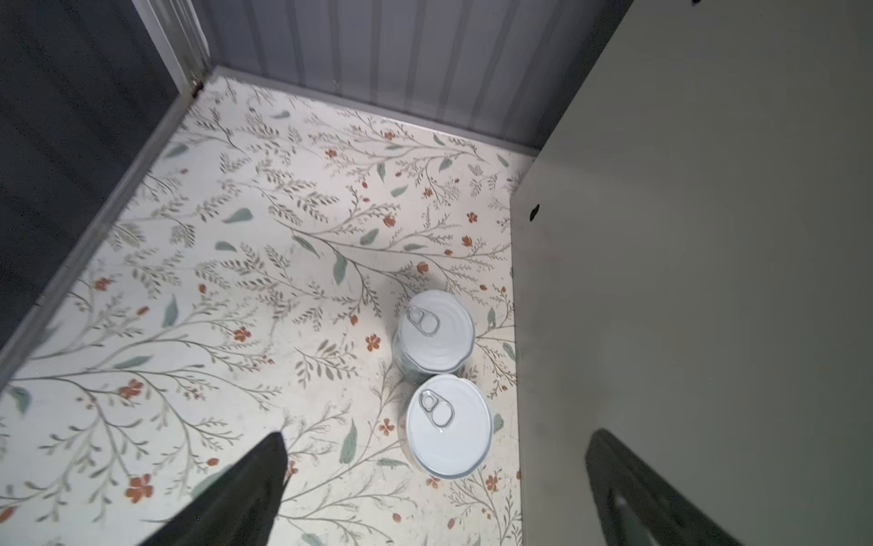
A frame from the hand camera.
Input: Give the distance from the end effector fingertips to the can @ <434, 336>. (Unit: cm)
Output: about 19.1 cm
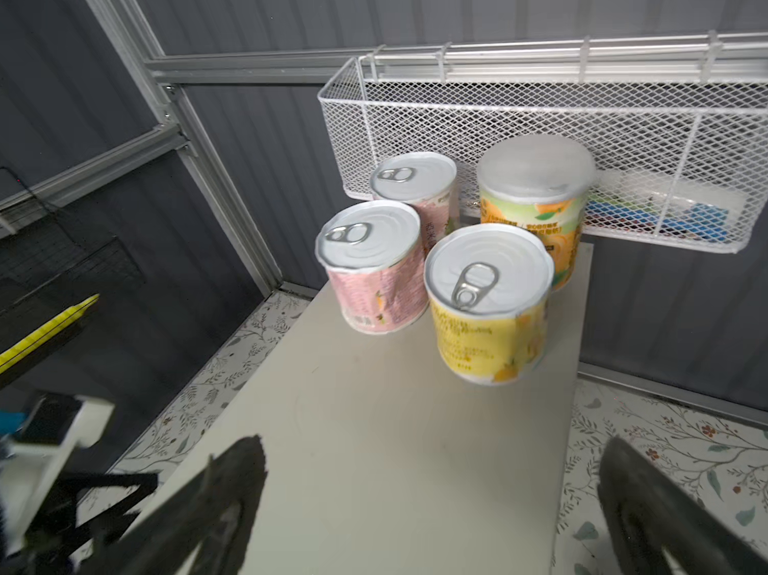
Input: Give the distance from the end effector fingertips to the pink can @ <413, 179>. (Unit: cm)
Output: about 22.5 cm
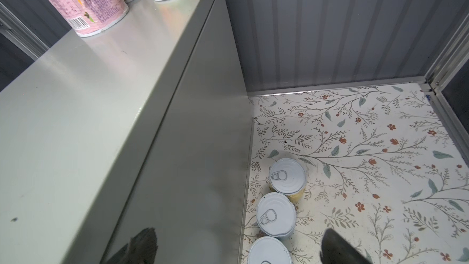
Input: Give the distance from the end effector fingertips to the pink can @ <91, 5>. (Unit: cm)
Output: about 28.1 cm
